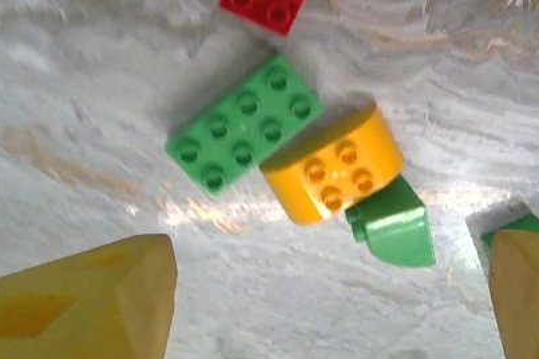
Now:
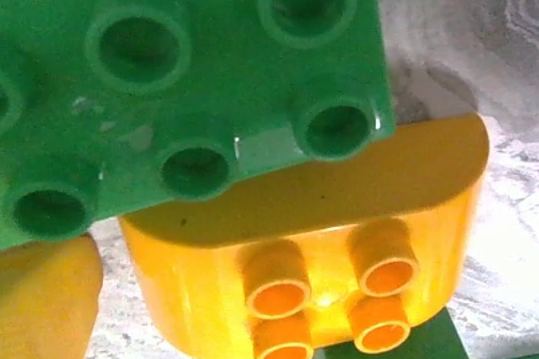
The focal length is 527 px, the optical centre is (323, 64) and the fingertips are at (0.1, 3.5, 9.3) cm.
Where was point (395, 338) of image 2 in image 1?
[370, 185]
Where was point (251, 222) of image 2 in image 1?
[300, 153]
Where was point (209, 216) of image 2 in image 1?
[286, 155]
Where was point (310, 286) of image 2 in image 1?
[324, 166]
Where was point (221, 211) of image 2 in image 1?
[289, 151]
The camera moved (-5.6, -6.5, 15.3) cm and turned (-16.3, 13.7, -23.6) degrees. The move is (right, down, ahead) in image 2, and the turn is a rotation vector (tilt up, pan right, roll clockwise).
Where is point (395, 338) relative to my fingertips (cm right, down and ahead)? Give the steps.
Same point in image 1: (370, 185)
Lens distortion: small
Without the rotation = (370, 185) rotated by (16.3, -13.7, 23.6) degrees = (225, 20)
Parallax in y = 20 - 338 = -318 px
Pixels from centre = 20 - 64 = -44 px
Depth = (focal length · move down - pixels from centre · move ahead) / parallax = (527 · (-6.5) - (-44) · 15.3) / (-318) = (-3425.5 - (-673.2)) / (-318) = -2752.3 / (-318) = 8.7 cm
Right of the camera = (x - centre x) · depth / focal length = (395 - 323) · 8.7 / 527 = 1.2 cm
Down from the camera = (y - centre y) · depth / focal length = (338 - 64) · 8.7 / 527 = 4.5 cm
From the fingertips = (right, down, depth) - fingertips = (1.2, 4.5, 8.7) - (0.1, 3.5, 9.3) = (1.1, 1.0, -0.6) cm
Would closing now pinch that exact spot? yes
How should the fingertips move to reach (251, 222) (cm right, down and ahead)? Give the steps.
Same point in image 1: (300, 153)
Lens distortion: small
Without the rotation = (300, 153) rotated by (16.3, -13.7, 23.6) degrees = (169, -38)
Parallax in y = -38 - 222 = -260 px
Pixels from centre = -38 - 64 = -102 px
Depth = (focal length · move down - pixels from centre · move ahead) / parallax = (527 · (-6.5) - (-102) · 15.3) / (-260) = (-3425.5 - (-1560.6)) / (-260) = -1864.9 / (-260) = 7.2 cm
Right of the camera = (x - centre x) · depth / focal length = (251 - 323) · 7.2 / 527 = -1.0 cm
Down from the camera = (y - centre y) · depth / focal length = (222 - 64) · 7.2 / 527 = 2.2 cm
From the fingertips = (right, down, depth) - fingertips = (-1.0, 2.2, 7.2) - (0.1, 3.5, 9.3) = (-1.1, -1.3, -2.1) cm
Would closing now pinch that exact spot? no
